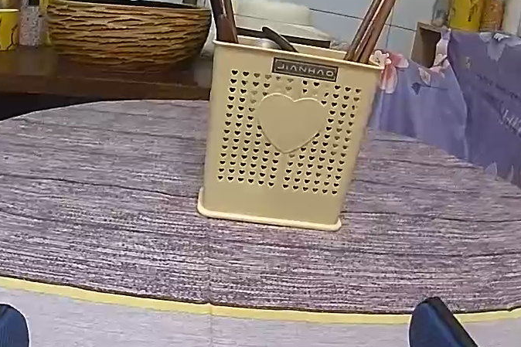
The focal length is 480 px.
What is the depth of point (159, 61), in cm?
97.0
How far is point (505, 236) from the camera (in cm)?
43.8
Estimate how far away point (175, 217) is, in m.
0.412
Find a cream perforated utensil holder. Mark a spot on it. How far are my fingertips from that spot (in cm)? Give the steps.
Where the fingertips would meet: at (218, 293), depth ≈ 13.1 cm
Cream perforated utensil holder: at (288, 116), depth ≈ 38.2 cm
Ahead = object depth − fingertip depth = 38.2 − 13.1 = 25.1 cm
Right of the fingertips ≈ 5.7 cm
Down from the fingertips ≈ -7.8 cm
Straight-line distance = √(ahead² + right² + down²) = √(25.1² + 5.7² + (-7.8)²) = 26.9 cm
